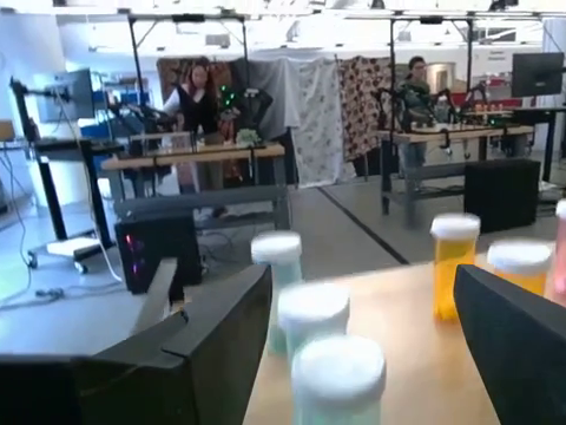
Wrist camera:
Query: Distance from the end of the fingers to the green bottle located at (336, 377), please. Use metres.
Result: about 0.027 m
